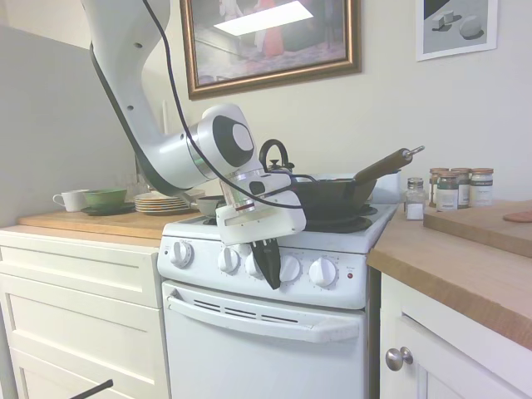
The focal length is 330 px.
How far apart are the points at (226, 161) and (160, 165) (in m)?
0.104
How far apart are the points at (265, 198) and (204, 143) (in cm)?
14.1
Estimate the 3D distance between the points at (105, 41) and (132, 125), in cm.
11.7
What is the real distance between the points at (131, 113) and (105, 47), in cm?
9.2
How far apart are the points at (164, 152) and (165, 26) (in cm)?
17.5
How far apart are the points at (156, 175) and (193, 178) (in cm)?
5.7
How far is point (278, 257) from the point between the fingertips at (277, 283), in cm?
5.3
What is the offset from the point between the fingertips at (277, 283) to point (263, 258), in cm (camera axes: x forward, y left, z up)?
-0.7, 2.7, 4.9
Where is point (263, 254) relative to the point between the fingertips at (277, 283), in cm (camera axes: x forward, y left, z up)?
-0.7, 2.7, 5.6
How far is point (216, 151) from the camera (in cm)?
48.8
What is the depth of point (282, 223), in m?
0.559
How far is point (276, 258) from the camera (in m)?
0.615
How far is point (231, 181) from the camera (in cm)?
58.2
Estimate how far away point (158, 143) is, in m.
0.520
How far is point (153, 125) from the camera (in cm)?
53.1
